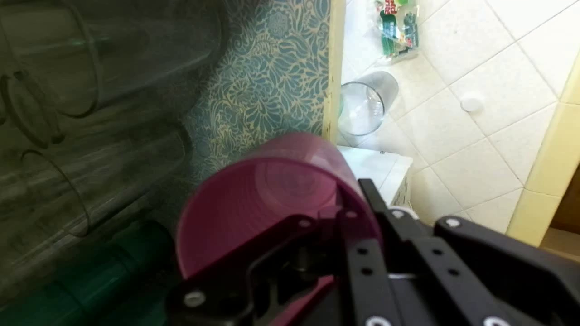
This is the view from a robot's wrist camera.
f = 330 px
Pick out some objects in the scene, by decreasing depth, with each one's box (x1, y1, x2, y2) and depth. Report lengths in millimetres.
- clear drinking glass: [338, 71, 398, 136], 634 mm
- white box: [338, 146, 413, 208], 586 mm
- white round cap: [461, 93, 484, 112], 549 mm
- clear plastic package: [367, 0, 420, 63], 533 mm
- clear drinking glass: [0, 124, 191, 298], 308 mm
- clear drinking glass: [0, 0, 226, 117], 190 mm

